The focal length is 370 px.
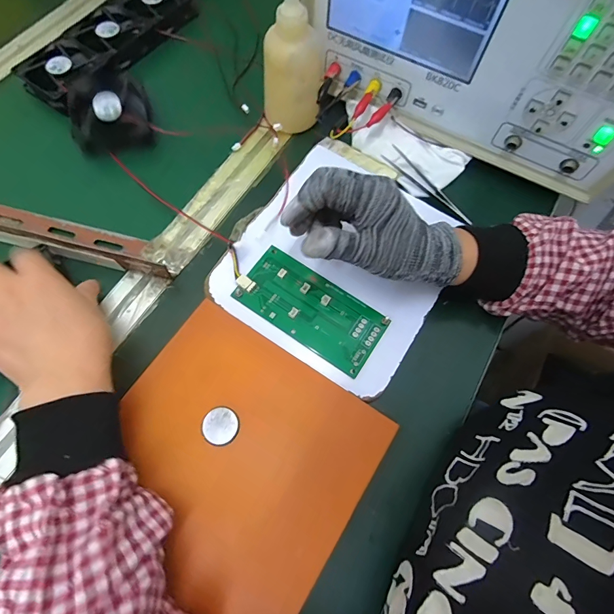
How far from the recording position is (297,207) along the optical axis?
286 millimetres

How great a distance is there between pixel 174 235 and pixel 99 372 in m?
0.172

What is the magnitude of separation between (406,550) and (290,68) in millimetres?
435

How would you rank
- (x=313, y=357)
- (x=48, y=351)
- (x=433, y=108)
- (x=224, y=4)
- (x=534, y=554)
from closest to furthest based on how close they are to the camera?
(x=534, y=554) < (x=48, y=351) < (x=313, y=357) < (x=433, y=108) < (x=224, y=4)

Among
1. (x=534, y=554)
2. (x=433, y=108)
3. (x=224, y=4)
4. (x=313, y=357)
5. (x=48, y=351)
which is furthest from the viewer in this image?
(x=224, y=4)

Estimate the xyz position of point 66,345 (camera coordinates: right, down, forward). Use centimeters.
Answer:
(-16.5, 2.7, 25.5)

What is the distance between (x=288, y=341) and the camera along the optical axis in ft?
1.084

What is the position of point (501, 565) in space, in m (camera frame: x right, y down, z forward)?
(0.109, 0.146, 0.210)

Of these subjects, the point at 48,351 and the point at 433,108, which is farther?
the point at 433,108

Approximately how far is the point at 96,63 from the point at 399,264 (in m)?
0.438

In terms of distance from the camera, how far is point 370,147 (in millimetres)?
419

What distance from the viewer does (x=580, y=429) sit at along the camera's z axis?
0.783 feet

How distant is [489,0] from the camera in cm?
29.9

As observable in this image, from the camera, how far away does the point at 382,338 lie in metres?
0.336

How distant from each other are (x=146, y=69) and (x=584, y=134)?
19.51 inches

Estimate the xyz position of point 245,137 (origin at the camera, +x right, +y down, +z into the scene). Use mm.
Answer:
(-70, -193, 425)

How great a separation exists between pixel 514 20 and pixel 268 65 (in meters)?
0.222

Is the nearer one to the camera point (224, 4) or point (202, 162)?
point (202, 162)

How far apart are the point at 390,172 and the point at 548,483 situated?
323mm

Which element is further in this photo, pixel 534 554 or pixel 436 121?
pixel 436 121

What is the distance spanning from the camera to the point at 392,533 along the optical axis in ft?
0.939

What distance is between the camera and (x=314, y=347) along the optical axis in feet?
1.083

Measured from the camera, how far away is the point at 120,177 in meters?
0.430
